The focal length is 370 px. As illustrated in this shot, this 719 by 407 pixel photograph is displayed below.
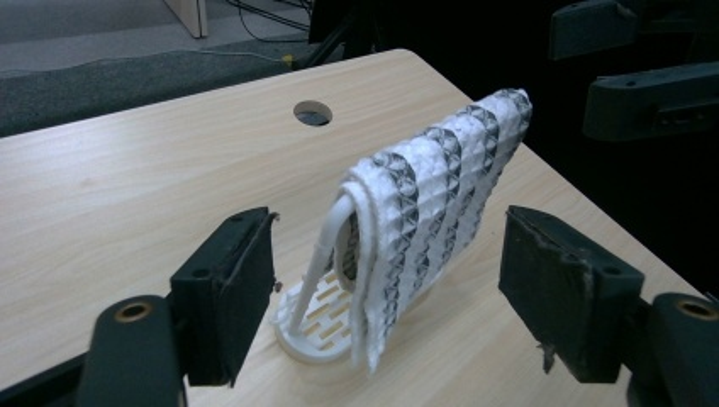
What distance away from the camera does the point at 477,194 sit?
0.231 meters

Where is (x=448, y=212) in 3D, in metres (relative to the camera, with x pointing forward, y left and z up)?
(0.201, -0.049, -0.005)

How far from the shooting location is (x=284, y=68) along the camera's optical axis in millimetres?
1534

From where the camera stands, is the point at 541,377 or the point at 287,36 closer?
the point at 541,377

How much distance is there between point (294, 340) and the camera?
10.56 inches

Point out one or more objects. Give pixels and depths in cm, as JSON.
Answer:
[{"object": "towel", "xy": [433, 199], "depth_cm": 17.2}]

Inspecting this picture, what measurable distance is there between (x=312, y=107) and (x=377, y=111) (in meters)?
0.086

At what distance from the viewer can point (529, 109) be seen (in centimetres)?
21.3

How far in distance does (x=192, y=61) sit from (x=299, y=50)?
1.494 feet

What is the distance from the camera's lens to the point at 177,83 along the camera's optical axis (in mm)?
1333

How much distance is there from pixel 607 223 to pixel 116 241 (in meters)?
0.545

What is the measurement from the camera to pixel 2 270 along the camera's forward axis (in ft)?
0.897

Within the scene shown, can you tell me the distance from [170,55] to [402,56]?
1199 mm

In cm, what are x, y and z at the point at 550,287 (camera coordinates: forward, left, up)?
(7.1, -3.7, -1.6)

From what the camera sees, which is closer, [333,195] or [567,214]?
[333,195]

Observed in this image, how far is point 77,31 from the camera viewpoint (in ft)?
4.510

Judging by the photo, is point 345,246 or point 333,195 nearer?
point 345,246

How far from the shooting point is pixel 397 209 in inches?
6.04
